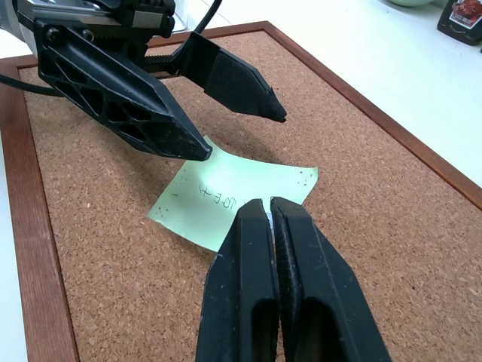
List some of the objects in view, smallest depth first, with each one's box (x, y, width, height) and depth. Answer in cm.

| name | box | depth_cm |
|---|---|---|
| cork board | [25, 32, 457, 329] | 18.4 |
| black bottle | [438, 0, 44, 45] | 40.2 |

